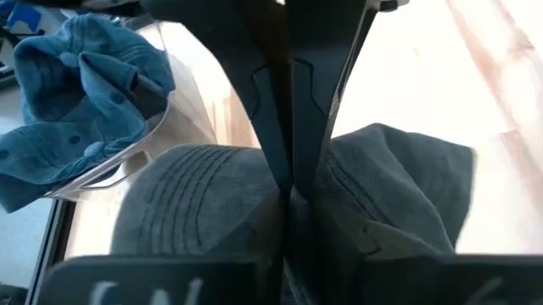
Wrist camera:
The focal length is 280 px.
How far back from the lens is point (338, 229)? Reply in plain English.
The camera is 0.072 m from point (338, 229).

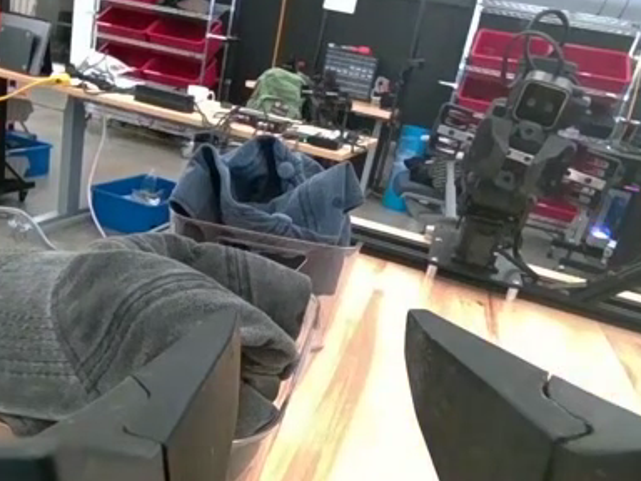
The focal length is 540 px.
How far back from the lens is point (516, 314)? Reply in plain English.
The camera is 0.701 m from point (516, 314).

